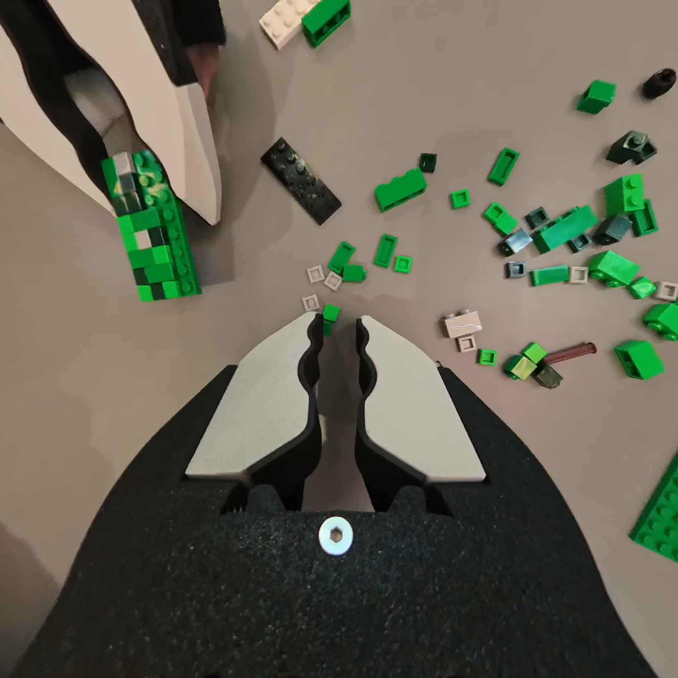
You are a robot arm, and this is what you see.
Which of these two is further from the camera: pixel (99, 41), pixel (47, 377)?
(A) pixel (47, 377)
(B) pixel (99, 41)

A

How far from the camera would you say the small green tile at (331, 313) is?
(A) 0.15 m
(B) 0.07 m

A

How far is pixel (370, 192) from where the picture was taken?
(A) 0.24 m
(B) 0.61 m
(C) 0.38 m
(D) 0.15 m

D

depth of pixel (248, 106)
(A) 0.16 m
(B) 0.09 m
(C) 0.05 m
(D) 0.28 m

A

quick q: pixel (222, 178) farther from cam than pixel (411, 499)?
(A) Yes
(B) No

A

